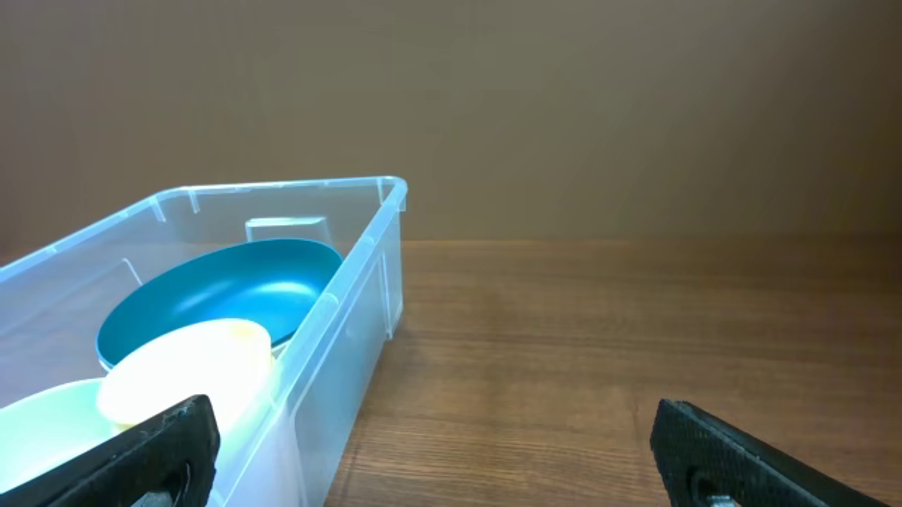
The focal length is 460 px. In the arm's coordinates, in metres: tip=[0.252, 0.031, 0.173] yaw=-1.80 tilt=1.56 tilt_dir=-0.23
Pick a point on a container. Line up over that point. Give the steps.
Container: pixel (66, 283)
Spot straight below the gripper: below the image
Gap right in the image ≈ -0.309 m
Gap up in the image ≈ 0.241 m
Image right, in the arm's axes = (cos(yaw), sin(yaw)) = (cos(-1.80), sin(-1.80)) = (-0.227, -0.974)
Image up, in the arm's axes = (-sin(yaw), cos(yaw)) = (0.974, -0.227)
Move = gap right × image right + gap up × image up = -0.309 × (-0.227, -0.974) + 0.241 × (0.974, -0.227) = (0.305, 0.246) m
New position = tip + move = (0.252, 0.031) + (0.305, 0.246) = (0.557, 0.277) m
Length of the move = √(0.305² + 0.246²) = 0.392 m
Already lined up (within 0.02 m)? 0.392 ≥ 0.02, so no
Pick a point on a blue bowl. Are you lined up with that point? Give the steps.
Blue bowl: pixel (258, 280)
Spot straight below the gripper: below the image
Gap right in the image ≈ -0.207 m
Gap up in the image ≈ 0.341 m
Image right, in the arm's axes = (cos(yaw), sin(yaw)) = (cos(-1.80), sin(-1.80)) = (-0.227, -0.974)
Image up, in the arm's axes = (-sin(yaw), cos(yaw)) = (0.974, -0.227)
Move = gap right × image right + gap up × image up = -0.207 × (-0.227, -0.974) + 0.341 × (0.974, -0.227) = (0.379, 0.124) m
New position = tip + move = (0.252, 0.031) + (0.379, 0.124) = (0.631, 0.155) m
Length of the move = √(0.379² + 0.124²) = 0.399 m
Lined up (within 0.02 m)? 0.399 ≥ 0.02, so no
